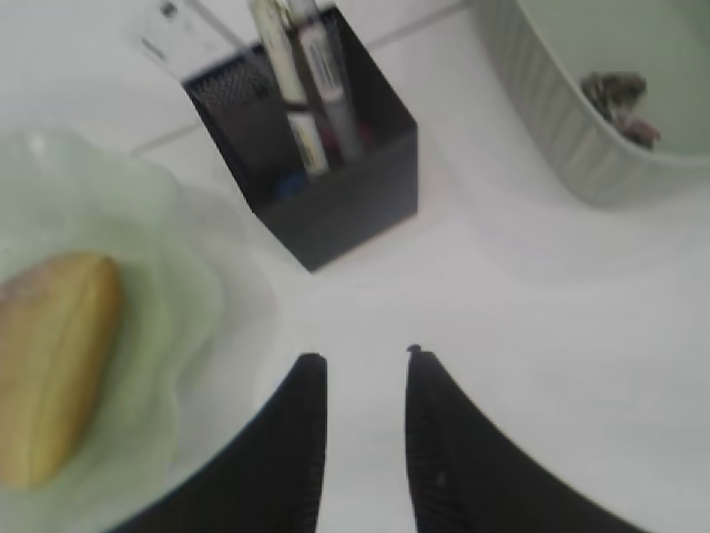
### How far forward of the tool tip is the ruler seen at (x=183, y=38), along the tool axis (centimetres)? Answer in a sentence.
In the gripper's forward direction, the gap from the tips to the ruler seen at (x=183, y=38) measures 12.1cm.

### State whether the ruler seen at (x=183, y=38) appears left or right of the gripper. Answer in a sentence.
In this image, the ruler seen at (x=183, y=38) sits on the gripper's left.

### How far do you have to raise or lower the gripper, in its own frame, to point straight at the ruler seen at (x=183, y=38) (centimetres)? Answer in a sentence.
The up/down move of the end effector in its own frame that lines it up with the ruler seen at (x=183, y=38) is 7.2cm up.

